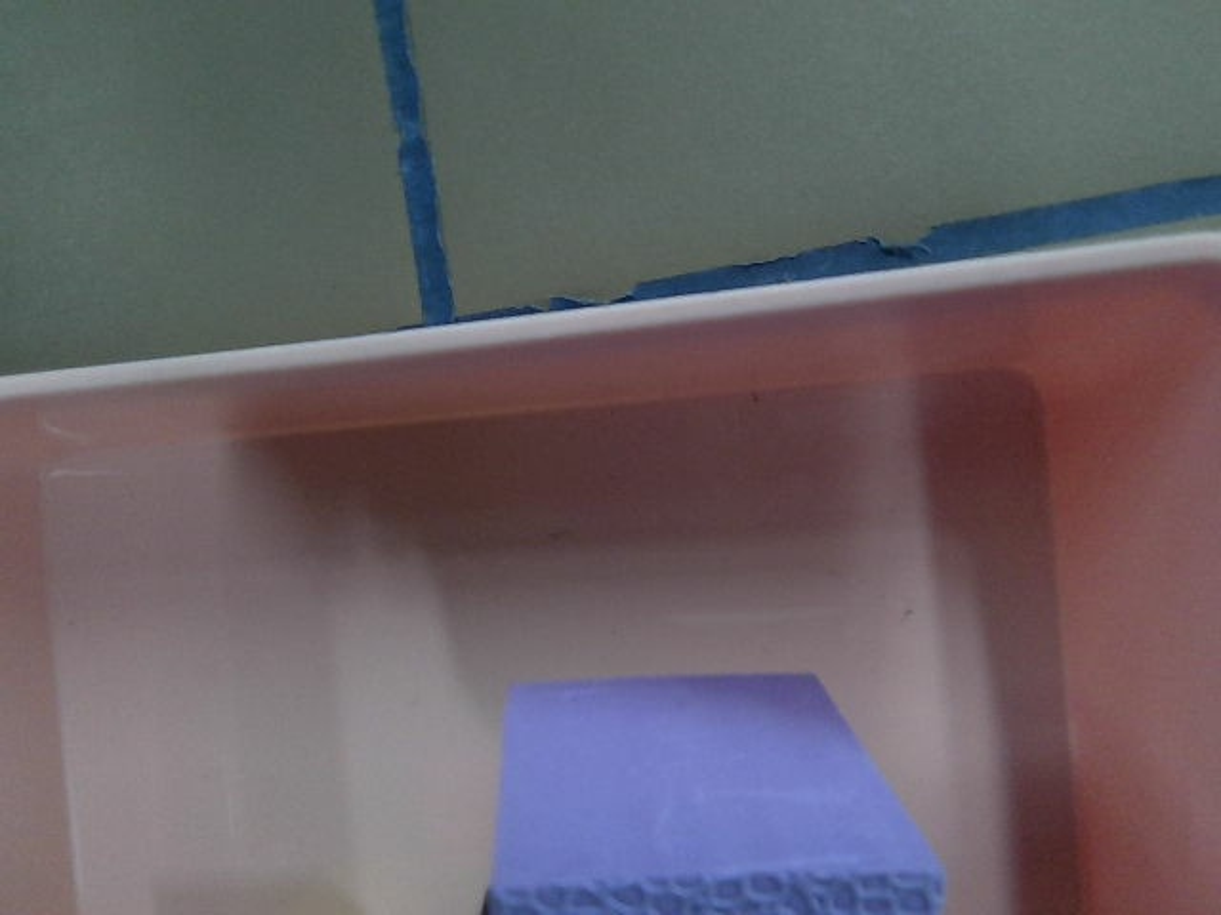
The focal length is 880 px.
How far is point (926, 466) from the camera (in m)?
0.230
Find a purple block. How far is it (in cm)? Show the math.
Position in the image: (676, 795)
Edge pixels: (502, 794), (893, 794)
Span in the image = 893 - 502 = 391 px
True span ≈ 6.4 cm
Depth = focal length * true span / span in the image = 880 * 6.4 / 391 = 14.4 cm
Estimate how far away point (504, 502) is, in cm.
25.3
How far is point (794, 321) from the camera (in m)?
0.149
